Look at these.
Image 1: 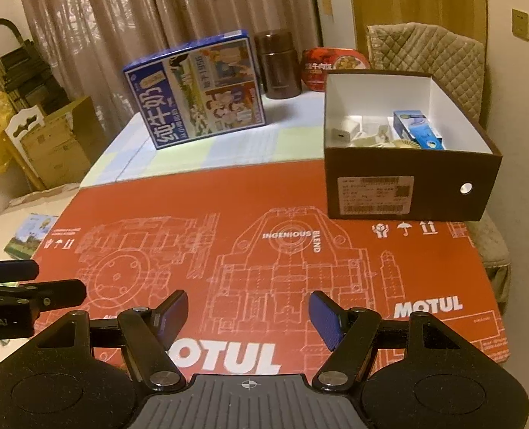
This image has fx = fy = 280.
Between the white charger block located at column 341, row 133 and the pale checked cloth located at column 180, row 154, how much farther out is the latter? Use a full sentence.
The distance from the camera to the pale checked cloth located at column 180, row 154 minus the distance to the white charger block located at column 341, row 133 comes out to 8.8 cm.
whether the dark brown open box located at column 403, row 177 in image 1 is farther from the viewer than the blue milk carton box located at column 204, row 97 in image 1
No
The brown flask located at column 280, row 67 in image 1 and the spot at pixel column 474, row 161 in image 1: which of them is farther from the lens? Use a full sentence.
Of the brown flask located at column 280, row 67 in image 1 and the spot at pixel column 474, row 161 in image 1, the camera is farther from the brown flask located at column 280, row 67 in image 1.
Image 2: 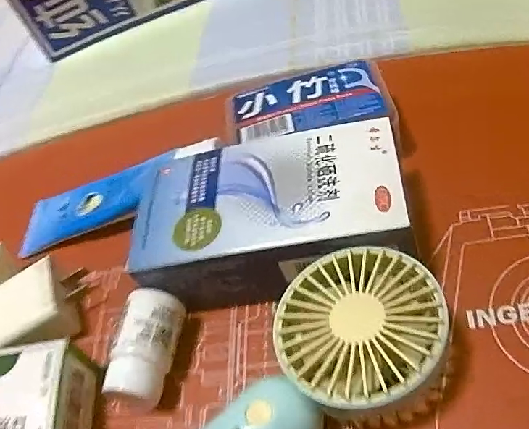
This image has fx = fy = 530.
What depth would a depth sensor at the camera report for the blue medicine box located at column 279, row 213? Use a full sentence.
The blue medicine box located at column 279, row 213 appears at a camera distance of 21.8 cm.
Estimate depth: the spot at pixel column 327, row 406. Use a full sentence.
The distance between the lens and the spot at pixel column 327, row 406 is 17.4 cm.
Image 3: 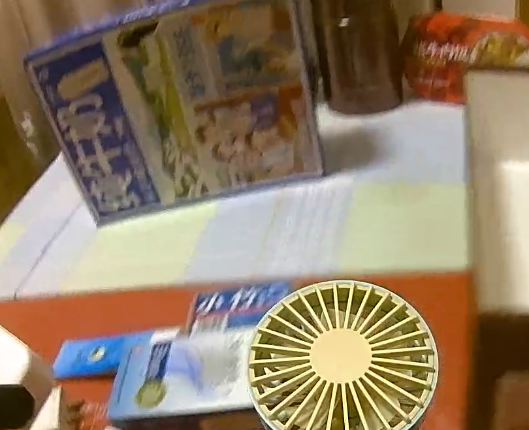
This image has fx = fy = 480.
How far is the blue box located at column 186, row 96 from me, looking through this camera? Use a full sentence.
From where the picture was taken, the blue box located at column 186, row 96 is about 47.8 cm away.
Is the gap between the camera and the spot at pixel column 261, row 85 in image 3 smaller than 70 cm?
Yes
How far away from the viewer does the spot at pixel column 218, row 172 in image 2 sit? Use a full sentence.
The camera sees the spot at pixel column 218, row 172 in image 2 at a depth of 24.4 cm.
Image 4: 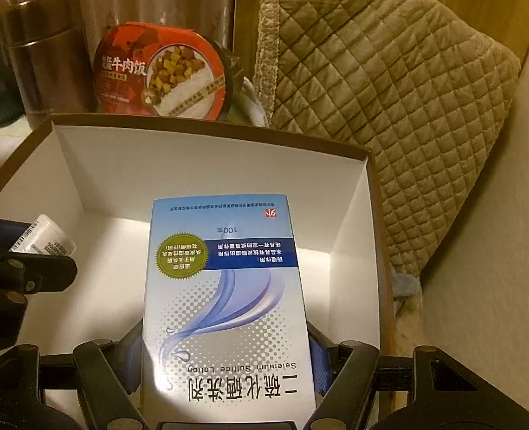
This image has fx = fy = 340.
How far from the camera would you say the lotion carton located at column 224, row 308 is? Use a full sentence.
The camera is separated from the lotion carton located at column 224, row 308 by 11.5 cm.
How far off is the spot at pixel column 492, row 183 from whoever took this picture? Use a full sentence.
The picture puts the spot at pixel column 492, row 183 at a depth of 56.7 cm.
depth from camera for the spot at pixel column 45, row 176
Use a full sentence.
The camera is separated from the spot at pixel column 45, row 176 by 23.3 cm.
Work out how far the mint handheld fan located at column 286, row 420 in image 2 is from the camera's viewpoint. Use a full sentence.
Seen from the camera, the mint handheld fan located at column 286, row 420 in image 2 lies at a depth of 17.3 cm.
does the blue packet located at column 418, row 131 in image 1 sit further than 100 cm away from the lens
No
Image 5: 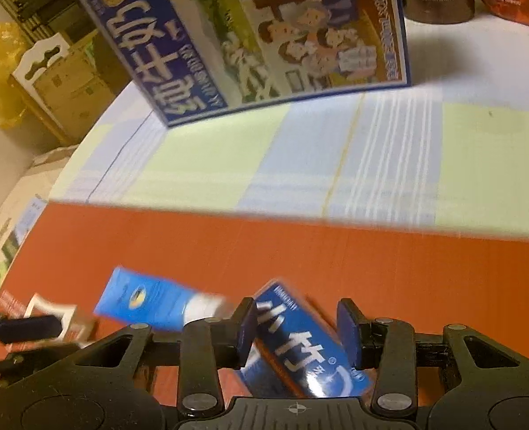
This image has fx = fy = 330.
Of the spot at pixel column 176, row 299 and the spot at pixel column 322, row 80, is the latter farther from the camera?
Yes
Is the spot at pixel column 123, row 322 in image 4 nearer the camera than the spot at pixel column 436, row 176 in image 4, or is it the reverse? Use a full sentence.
Out of the spot at pixel column 123, row 322 in image 4 and the spot at pixel column 436, row 176 in image 4, closest to the camera is the spot at pixel column 123, row 322 in image 4.
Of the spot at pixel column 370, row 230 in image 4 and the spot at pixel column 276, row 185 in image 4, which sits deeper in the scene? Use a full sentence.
Between the spot at pixel column 370, row 230 in image 4 and the spot at pixel column 276, row 185 in image 4, the greater distance from the camera belongs to the spot at pixel column 276, row 185 in image 4.
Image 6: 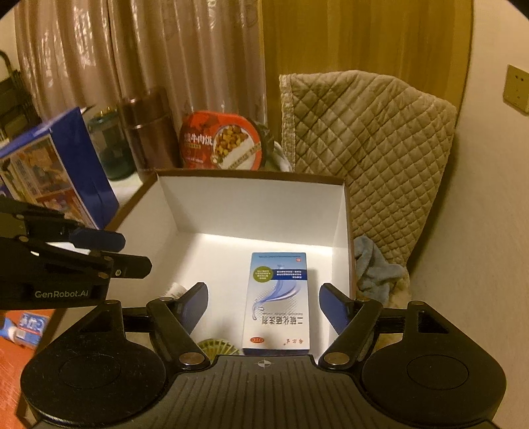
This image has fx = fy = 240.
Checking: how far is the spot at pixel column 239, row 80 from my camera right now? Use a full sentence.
The spot at pixel column 239, row 80 sits 116.9 cm from the camera.
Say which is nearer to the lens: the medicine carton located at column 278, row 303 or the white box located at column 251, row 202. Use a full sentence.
Weighing the medicine carton located at column 278, row 303 against the white box located at column 251, row 202 for camera distance, the nearer is the medicine carton.
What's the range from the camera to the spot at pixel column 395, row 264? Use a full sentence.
By my estimate, the spot at pixel column 395, row 264 is 56.3 cm from the camera.
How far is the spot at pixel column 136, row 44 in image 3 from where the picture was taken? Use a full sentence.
The distance from the camera to the spot at pixel column 136, row 44 in image 3 comes out to 44.4 cm.
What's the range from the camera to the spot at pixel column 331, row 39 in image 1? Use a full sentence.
Along the camera's viewing axis, the spot at pixel column 331, row 39 in image 1 is 112.1 cm out.
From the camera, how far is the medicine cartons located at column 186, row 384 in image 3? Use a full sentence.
By my estimate, the medicine cartons located at column 186, row 384 in image 3 is 29.5 cm from the camera.
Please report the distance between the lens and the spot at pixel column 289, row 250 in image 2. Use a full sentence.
Along the camera's viewing axis, the spot at pixel column 289, row 250 in image 2 is 21.1 cm out.
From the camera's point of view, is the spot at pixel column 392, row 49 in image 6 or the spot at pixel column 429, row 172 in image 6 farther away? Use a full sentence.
Between the spot at pixel column 429, row 172 in image 6 and the spot at pixel column 392, row 49 in image 6, the one lying at greater depth is the spot at pixel column 429, row 172 in image 6.
